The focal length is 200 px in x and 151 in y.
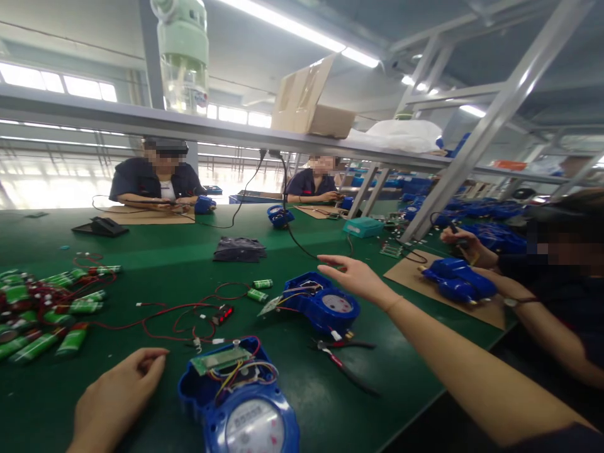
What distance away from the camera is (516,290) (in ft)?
2.049

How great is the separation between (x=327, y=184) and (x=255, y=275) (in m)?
1.392

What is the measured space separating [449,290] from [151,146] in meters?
1.408

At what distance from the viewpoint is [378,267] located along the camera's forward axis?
0.751 m

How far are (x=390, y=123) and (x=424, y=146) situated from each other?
17.4cm

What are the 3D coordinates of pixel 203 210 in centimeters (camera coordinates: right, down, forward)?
(-52.4, -11.5, 98.6)

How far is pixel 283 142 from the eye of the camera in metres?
0.458

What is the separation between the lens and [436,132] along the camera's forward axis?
710mm

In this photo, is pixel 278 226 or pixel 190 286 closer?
pixel 190 286

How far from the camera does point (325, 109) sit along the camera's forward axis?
0.418 metres

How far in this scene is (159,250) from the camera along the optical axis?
0.574 metres

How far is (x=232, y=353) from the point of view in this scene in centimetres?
24.1

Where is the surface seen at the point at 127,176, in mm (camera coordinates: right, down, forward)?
(-872, -336, 864)

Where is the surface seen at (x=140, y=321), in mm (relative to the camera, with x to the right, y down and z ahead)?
(-306, 241, 332)

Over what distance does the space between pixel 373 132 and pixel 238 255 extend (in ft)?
2.165

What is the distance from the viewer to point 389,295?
0.329 meters

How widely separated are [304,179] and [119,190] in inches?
45.55

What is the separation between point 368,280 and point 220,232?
63.8cm

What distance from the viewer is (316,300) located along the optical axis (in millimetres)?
385
